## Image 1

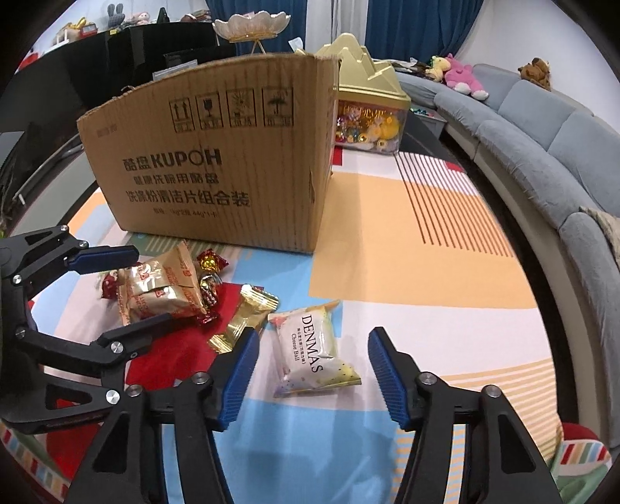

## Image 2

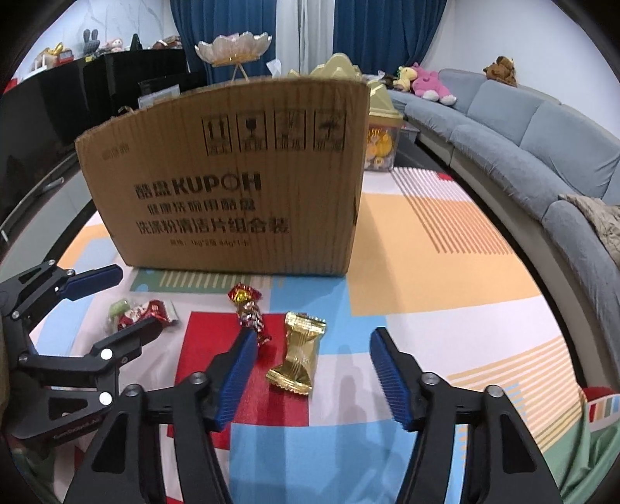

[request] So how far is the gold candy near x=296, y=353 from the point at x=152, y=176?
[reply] 6.2 inches
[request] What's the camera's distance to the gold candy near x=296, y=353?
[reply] 5.8 inches
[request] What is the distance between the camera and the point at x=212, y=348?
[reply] 6.2 inches
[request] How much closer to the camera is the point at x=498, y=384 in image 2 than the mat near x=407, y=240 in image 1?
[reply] 3.5 inches
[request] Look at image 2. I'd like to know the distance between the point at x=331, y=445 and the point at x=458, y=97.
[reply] 96.4 inches
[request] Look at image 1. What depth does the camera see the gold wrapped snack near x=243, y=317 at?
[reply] 6.1 inches
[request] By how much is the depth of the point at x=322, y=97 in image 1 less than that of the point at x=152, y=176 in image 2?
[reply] 0.9 inches
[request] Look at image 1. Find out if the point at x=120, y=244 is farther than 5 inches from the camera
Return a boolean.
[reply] true
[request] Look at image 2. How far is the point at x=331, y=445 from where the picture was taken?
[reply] 4.5 inches
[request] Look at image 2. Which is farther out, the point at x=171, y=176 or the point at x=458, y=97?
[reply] the point at x=458, y=97
